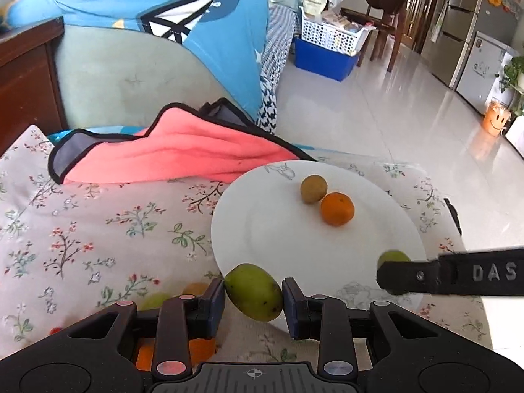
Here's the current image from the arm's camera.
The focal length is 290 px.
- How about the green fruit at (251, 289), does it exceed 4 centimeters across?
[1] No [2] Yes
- 1
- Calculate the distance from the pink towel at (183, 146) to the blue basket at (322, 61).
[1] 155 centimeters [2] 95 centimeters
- 1
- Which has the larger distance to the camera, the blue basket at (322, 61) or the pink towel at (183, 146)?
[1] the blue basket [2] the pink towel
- 1
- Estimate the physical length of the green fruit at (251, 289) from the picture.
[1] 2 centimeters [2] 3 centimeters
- 2
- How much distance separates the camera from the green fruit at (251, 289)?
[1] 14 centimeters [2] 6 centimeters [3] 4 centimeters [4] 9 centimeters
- 1
